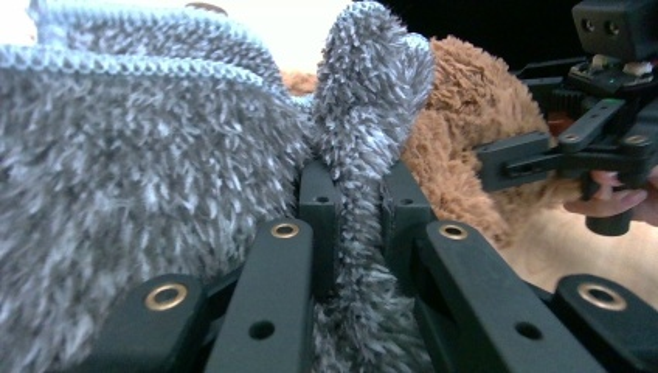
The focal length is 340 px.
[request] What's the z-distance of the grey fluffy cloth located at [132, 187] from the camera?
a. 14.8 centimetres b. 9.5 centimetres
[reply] b
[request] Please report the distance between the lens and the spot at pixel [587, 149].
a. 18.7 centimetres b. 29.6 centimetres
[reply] a
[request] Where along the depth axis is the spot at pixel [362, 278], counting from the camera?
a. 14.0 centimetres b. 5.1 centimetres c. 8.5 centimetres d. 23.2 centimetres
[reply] c
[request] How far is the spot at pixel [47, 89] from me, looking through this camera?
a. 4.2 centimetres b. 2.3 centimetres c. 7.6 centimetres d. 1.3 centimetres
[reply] c
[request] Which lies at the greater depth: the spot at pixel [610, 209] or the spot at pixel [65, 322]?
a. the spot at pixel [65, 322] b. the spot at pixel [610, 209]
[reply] b
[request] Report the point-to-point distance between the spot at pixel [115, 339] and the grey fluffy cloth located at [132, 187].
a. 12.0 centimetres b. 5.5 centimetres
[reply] b
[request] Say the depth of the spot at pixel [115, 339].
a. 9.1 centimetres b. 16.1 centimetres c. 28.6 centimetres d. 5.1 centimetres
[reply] d
